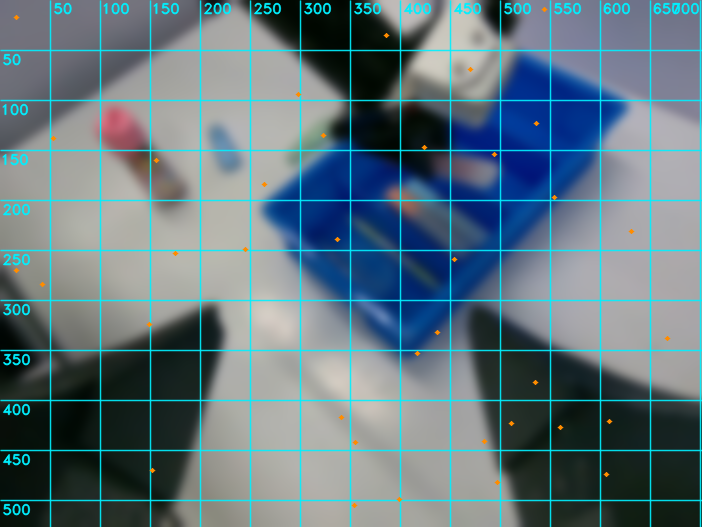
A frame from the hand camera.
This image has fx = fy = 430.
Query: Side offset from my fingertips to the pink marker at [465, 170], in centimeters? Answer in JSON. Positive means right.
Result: {"right_cm": 9.0}
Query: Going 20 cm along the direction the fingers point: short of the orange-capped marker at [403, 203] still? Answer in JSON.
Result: {"value": true}
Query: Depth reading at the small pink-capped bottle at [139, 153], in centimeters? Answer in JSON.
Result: {"value_cm": 47.4}
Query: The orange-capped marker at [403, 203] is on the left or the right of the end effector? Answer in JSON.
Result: {"value": "right"}
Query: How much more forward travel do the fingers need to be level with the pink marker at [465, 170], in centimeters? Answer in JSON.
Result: {"value_cm": 20.2}
